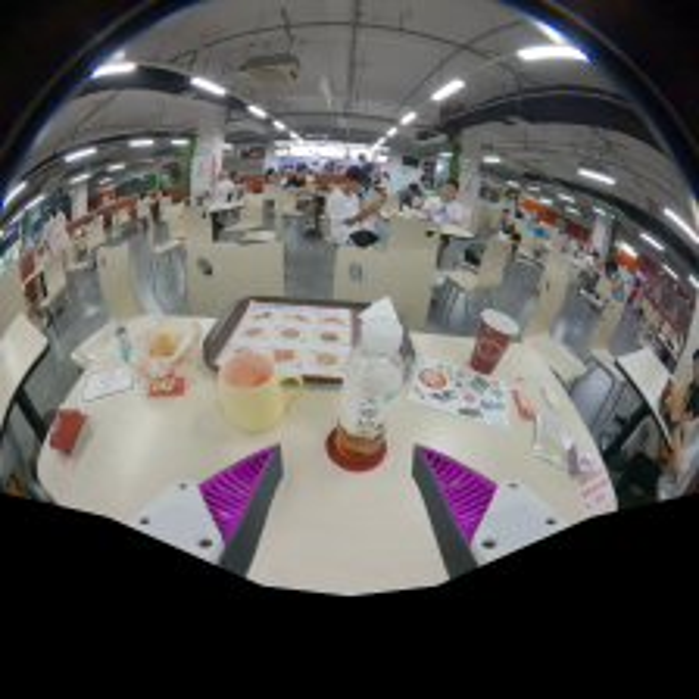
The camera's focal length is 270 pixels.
**Determine whether the small bottle at (376, 366) is wider than 3.7 centimeters.**
yes

**Work out how far the yellowish cup at (254, 397) is from the small bottle at (376, 366). Tell me briefly.**
roughly 17.5 centimeters

**How far from the camera would you say the small bottle at (376, 366) is? Answer in a sentence.**
I'd say 27.9 centimeters.

